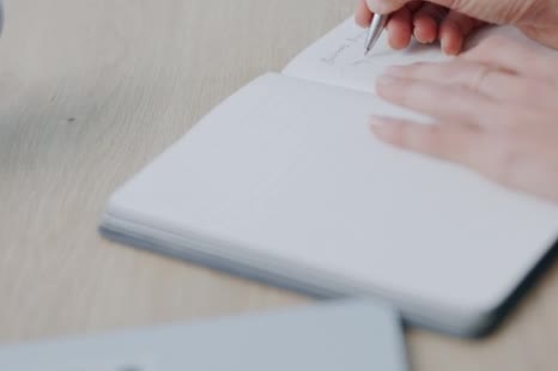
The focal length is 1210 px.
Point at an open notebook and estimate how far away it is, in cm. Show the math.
Position in the image: (337, 198)
Edges: (150, 164), (552, 241)
Size in pixels = √((552 - 150)² + (241 - 164)²) = 409 px
Actual size ≈ 19.0 cm
Depth = focal length · actual size / size in pixels = 1210 · 19.0 / 409 = 56.2 cm
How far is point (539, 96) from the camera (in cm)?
60.2
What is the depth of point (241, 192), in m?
0.57
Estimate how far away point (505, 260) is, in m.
0.53
